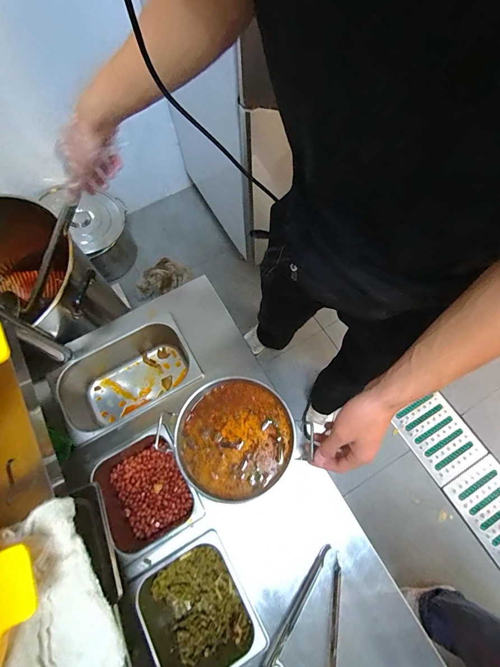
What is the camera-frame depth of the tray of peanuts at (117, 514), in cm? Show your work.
Edges: (115, 549), (199, 497)
Actual span across the line of sight: about 17.4 cm
Span in pixels = sqrt((199 - 115)^2 + (549 - 497)^2) = 99 px
Focal length: about 330 px
Distance = focal length * actual span / span in pixels = 330 * 17.4 / 99 = 58.0 cm
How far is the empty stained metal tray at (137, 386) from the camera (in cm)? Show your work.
Edges: (61, 411), (188, 347)
Actual span across the line of sight: about 29.0 cm
Span in pixels = sqrt((188 - 61)^2 + (411 - 347)^2) = 142 px
Distance = focal length * actual span / span in pixels = 330 * 29.0 / 142 = 67.4 cm
